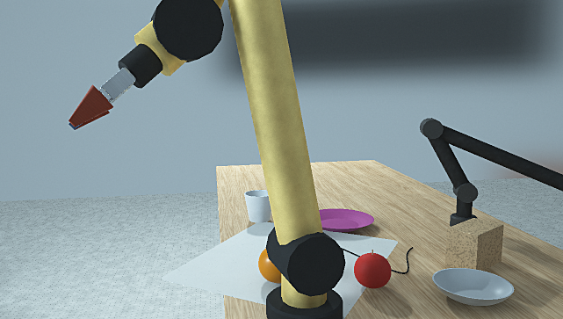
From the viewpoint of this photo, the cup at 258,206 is 1.4 m away.
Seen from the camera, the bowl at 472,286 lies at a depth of 0.9 m.
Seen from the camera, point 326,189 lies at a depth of 1.8 m.
